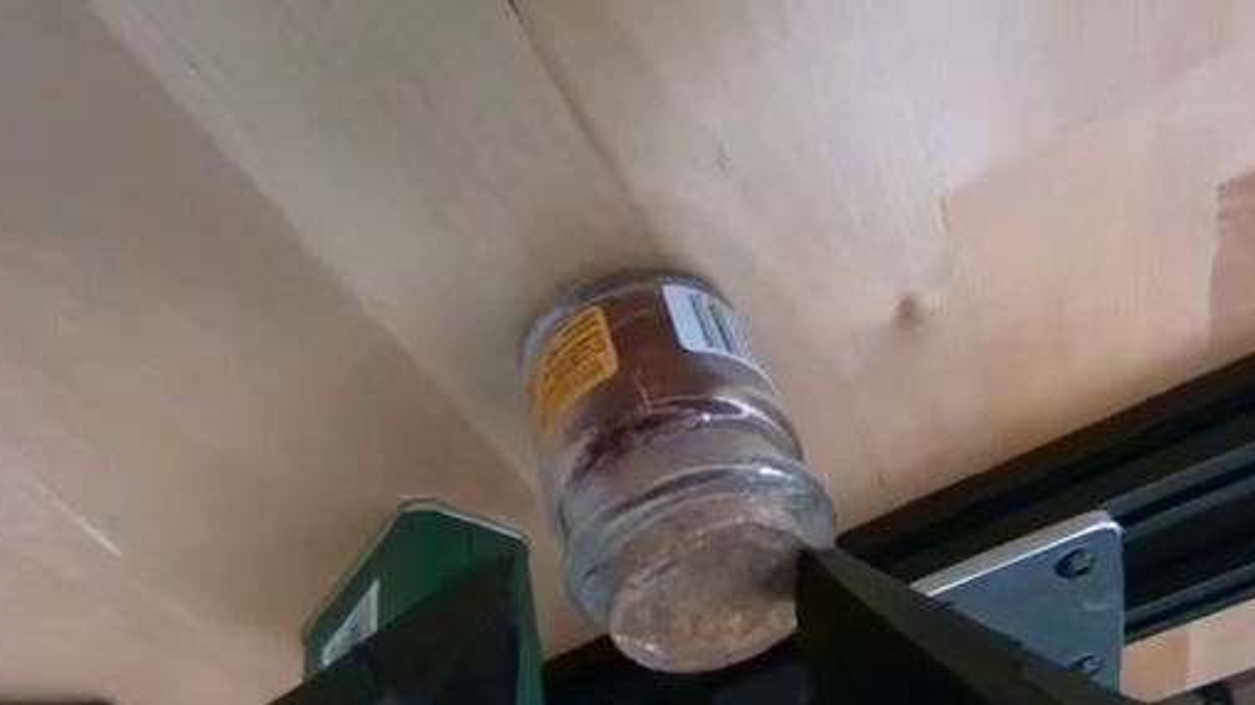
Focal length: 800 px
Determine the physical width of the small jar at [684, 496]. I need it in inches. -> ~1.5 inches.
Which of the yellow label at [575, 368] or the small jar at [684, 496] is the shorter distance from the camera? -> The small jar.
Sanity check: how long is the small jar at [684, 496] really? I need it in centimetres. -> ~6.7 centimetres.
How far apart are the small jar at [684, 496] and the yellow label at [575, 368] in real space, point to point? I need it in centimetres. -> ~3.3 centimetres.
